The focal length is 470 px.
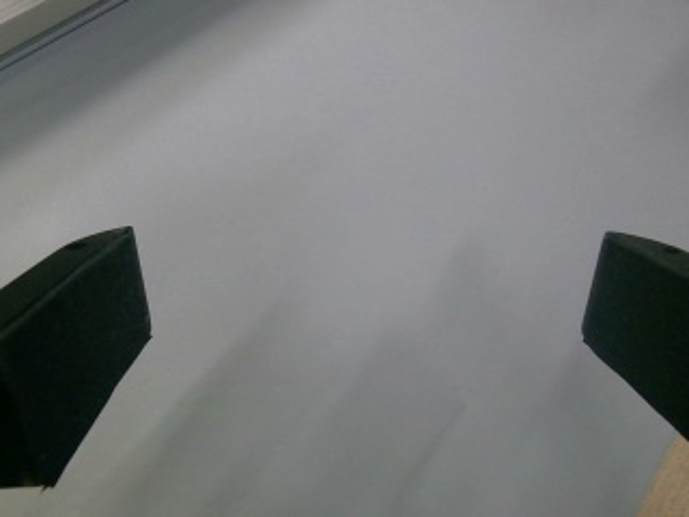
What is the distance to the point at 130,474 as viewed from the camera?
0.367 feet

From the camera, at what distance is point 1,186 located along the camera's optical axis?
152mm

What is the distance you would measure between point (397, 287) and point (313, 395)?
0.130ft

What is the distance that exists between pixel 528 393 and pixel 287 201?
9.1cm

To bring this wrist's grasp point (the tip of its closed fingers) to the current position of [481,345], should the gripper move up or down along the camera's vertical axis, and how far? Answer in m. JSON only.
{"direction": "down", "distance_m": 0.022}

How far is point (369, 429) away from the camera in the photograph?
11.9 centimetres

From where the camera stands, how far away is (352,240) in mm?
146

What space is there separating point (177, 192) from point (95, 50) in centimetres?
8.3

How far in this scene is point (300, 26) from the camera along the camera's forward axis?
194 millimetres

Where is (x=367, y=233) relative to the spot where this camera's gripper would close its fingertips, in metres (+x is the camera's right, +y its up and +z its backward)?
(0.000, 0.010, -0.036)

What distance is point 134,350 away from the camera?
0.087 meters

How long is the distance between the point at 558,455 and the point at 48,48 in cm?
22.8

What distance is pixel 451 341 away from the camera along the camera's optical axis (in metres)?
0.132

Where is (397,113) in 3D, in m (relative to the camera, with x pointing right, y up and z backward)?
(0.019, 0.054, -0.173)

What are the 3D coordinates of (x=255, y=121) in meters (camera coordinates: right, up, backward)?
(-0.032, 0.050, -0.169)

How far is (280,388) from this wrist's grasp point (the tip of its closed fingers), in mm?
42

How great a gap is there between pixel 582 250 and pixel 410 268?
0.055 m

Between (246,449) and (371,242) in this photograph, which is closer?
(246,449)

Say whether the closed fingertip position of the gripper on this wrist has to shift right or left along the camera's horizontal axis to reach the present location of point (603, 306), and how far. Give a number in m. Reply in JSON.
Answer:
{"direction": "right", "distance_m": 0.041}

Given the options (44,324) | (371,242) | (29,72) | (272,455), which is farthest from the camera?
(29,72)

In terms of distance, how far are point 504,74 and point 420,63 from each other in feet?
0.109

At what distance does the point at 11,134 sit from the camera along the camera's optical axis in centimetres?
16.2

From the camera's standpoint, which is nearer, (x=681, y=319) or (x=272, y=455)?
(x=681, y=319)

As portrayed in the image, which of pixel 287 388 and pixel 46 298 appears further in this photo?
pixel 287 388

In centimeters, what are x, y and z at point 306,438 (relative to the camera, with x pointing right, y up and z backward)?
(-1.0, -4.5, -11.8)

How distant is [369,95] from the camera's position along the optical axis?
0.177 m

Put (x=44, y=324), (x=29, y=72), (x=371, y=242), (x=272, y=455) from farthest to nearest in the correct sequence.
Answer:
(x=29, y=72) > (x=371, y=242) > (x=272, y=455) > (x=44, y=324)
